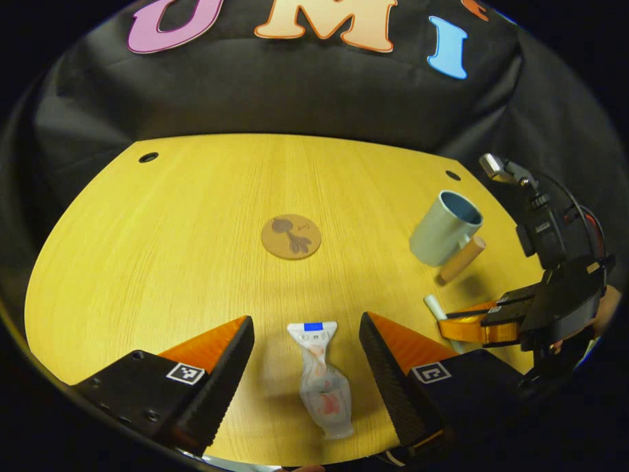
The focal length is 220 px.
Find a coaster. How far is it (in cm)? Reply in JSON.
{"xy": [291, 237], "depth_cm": 29.1}
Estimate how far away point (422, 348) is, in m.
0.091
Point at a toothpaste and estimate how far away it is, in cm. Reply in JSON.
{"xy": [321, 379], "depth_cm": 15.2}
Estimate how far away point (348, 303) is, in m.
0.233
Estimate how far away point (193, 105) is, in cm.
43.2
